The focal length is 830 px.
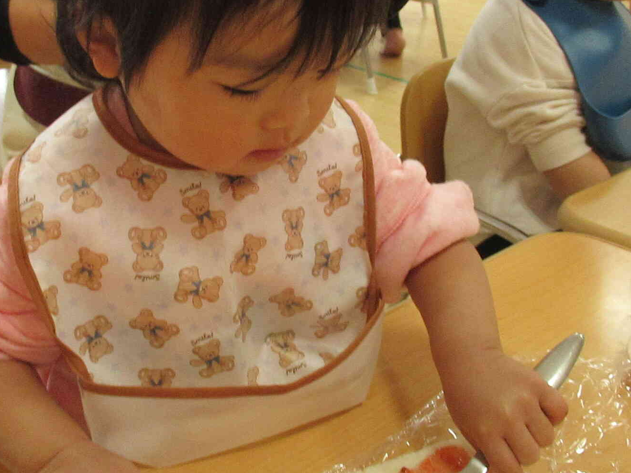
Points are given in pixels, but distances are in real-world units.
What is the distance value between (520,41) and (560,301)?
0.58 meters

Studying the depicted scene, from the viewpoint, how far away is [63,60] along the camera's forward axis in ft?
2.43

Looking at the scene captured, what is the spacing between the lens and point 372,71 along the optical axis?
11.6 ft

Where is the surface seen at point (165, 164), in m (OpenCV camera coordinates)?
(-0.12, -0.06, 0.66)

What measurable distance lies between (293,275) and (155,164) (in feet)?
0.50

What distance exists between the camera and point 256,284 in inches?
27.5

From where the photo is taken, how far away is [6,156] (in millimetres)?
1287

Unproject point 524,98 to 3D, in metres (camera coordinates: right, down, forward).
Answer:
(0.30, -0.20, 1.21)

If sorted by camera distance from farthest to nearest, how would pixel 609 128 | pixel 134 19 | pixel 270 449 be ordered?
pixel 609 128, pixel 270 449, pixel 134 19

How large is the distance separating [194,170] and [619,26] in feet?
2.93

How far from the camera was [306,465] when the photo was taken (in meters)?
0.59

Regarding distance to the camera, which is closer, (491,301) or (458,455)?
(458,455)

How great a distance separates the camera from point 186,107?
55 cm

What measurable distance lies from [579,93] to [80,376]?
2.92ft

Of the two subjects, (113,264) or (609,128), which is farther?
(609,128)

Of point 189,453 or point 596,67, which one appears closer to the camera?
point 189,453

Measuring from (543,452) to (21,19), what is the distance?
2.39 ft

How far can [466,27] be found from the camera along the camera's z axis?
424cm

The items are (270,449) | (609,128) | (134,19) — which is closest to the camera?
(134,19)

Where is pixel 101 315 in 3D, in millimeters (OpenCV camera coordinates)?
(-169, 63, 649)

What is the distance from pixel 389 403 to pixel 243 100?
274 millimetres

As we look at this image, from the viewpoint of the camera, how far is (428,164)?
53.3 inches

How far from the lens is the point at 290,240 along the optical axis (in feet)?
2.32
